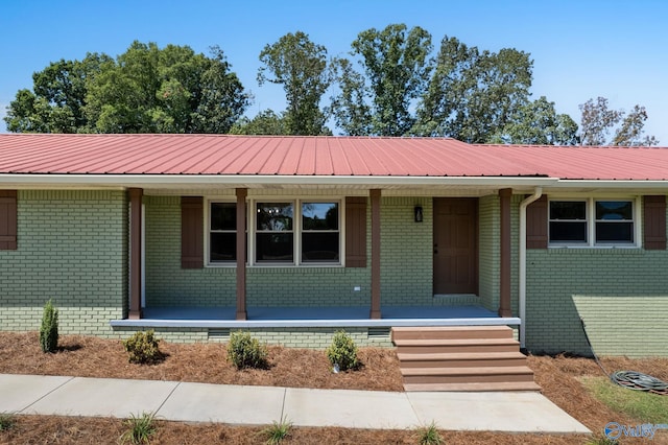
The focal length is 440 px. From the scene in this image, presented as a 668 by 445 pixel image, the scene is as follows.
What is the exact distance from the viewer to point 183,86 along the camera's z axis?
1039 inches

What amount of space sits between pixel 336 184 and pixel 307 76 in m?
20.4

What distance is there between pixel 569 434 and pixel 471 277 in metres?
4.51

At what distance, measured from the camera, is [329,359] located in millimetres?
6633

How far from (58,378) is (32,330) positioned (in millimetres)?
2121

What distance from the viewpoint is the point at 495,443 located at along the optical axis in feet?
15.3

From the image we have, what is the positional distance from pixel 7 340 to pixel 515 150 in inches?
438

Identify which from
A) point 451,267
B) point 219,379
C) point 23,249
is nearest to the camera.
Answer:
point 219,379

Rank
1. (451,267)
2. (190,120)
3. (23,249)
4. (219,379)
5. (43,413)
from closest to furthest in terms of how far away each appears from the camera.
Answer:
1. (43,413)
2. (219,379)
3. (23,249)
4. (451,267)
5. (190,120)

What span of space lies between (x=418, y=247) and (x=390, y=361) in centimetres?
287

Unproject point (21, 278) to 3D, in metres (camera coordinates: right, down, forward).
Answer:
(-5.29, 0.94, 7.39)

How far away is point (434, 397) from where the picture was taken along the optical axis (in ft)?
19.3

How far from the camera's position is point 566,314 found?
27.0 ft

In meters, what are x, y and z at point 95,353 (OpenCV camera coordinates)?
(-3.64, 2.00, 6.66)

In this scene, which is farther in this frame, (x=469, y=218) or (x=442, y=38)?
(x=442, y=38)

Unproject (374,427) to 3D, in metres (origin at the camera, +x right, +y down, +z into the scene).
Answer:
(0.44, 2.27, 4.83)

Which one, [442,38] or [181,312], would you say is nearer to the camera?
[181,312]

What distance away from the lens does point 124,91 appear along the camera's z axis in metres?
24.2

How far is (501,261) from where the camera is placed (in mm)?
7578

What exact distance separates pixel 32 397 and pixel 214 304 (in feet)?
12.4

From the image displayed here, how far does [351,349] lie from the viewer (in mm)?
6477

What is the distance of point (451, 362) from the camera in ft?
21.6

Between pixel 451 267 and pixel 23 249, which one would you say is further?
pixel 451 267
